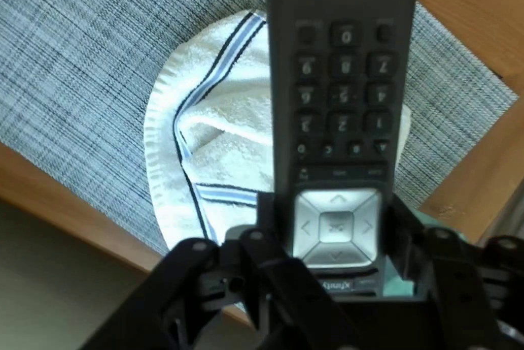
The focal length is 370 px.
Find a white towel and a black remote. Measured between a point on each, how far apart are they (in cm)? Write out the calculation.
White towel: at (209, 148), depth ≈ 32.6 cm
Black remote: at (340, 24), depth ≈ 12.1 cm
Gap across the image ≈ 7.6 cm
Depth gap = 32.6 - 12.1 = 20.5 cm
Distance = sqrt(gap across the image^2 + depth gap^2) = sqrt(7.6^2 + 20.5^2) = 21.9 cm
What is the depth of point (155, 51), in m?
0.329
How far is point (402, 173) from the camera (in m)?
0.360
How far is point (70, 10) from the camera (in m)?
0.320
